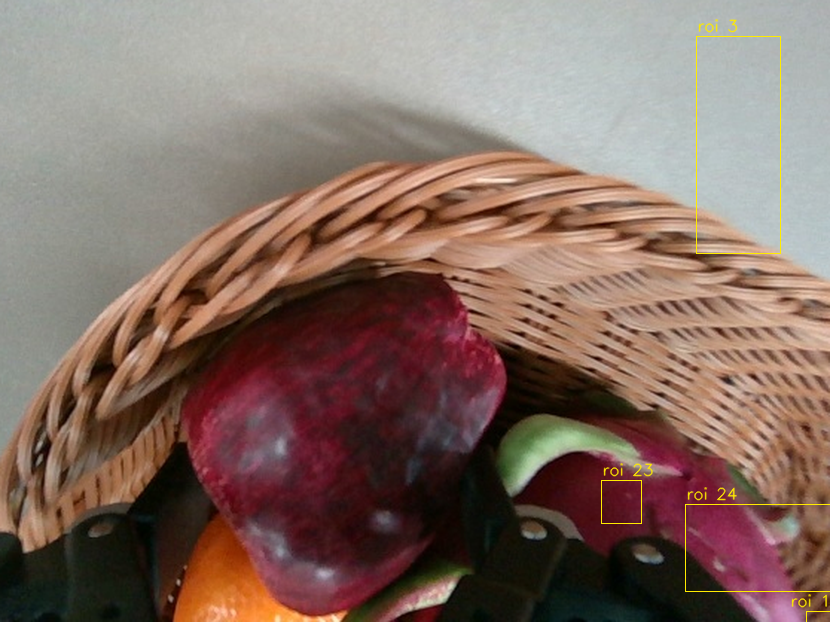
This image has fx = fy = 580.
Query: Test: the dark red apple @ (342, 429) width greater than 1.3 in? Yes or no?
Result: yes
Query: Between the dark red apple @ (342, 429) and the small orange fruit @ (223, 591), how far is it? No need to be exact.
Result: 3 in
